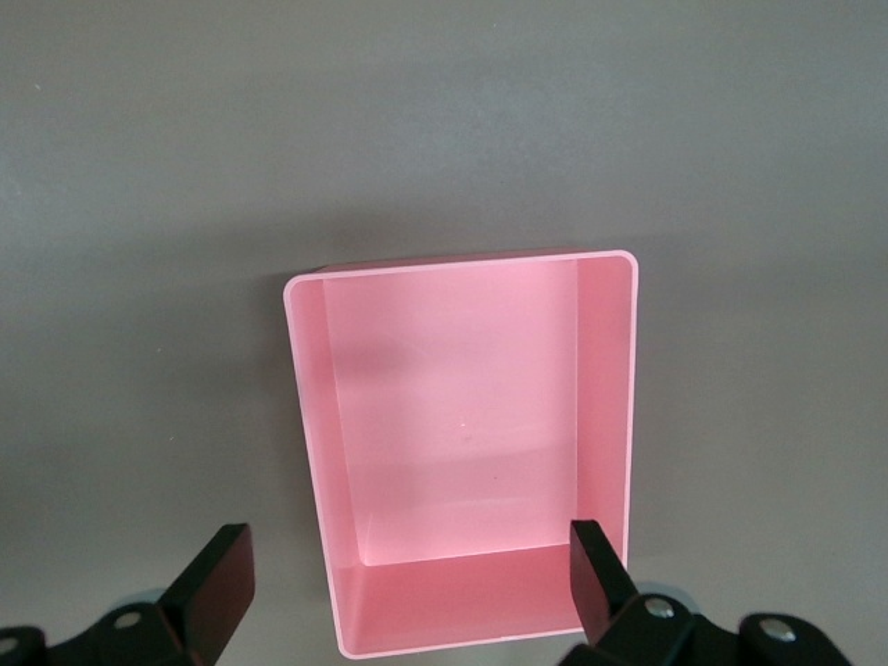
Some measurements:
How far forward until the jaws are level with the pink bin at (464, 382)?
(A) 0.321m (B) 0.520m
(A) 0.321m

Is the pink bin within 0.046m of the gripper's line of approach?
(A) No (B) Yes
(B) Yes

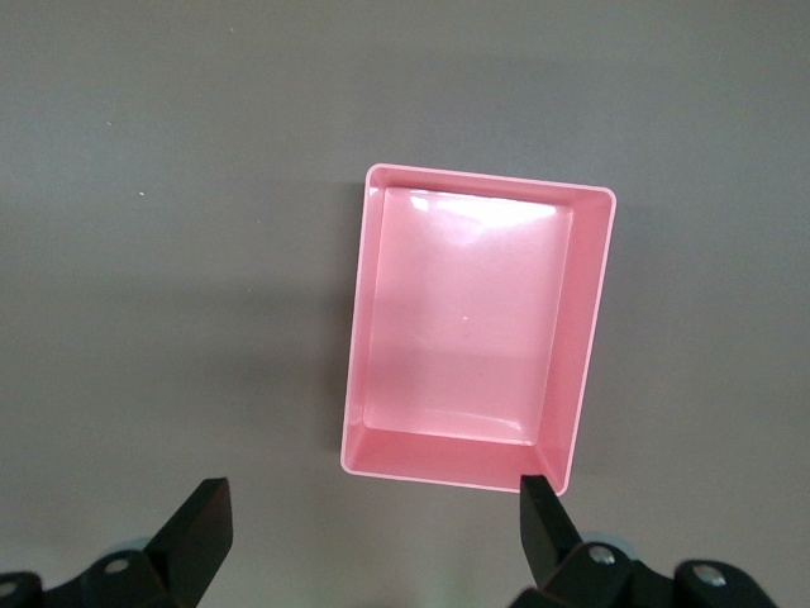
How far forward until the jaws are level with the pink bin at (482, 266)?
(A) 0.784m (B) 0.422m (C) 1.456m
(B) 0.422m

